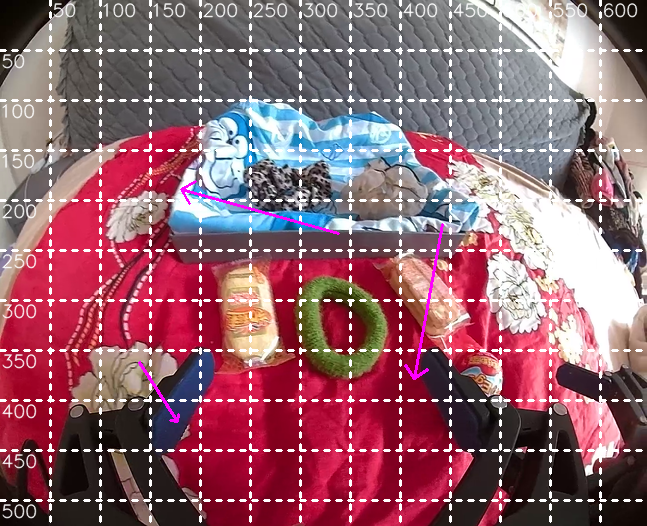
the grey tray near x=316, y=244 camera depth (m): 0.225
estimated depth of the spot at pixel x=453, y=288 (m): 0.228
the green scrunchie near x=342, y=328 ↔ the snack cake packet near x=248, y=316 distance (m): 0.073
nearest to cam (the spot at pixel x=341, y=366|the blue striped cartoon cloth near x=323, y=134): spot at pixel x=341, y=366
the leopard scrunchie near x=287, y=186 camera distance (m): 0.263
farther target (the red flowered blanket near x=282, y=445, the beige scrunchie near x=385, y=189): beige scrunchie
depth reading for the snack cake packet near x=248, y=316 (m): 0.175
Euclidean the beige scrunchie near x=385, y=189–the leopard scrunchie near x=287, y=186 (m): 0.107
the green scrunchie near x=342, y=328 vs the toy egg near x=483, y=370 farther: green scrunchie
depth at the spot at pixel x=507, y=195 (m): 0.353
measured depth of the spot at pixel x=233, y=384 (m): 0.162
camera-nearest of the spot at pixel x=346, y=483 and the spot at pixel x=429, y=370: spot at pixel x=429, y=370
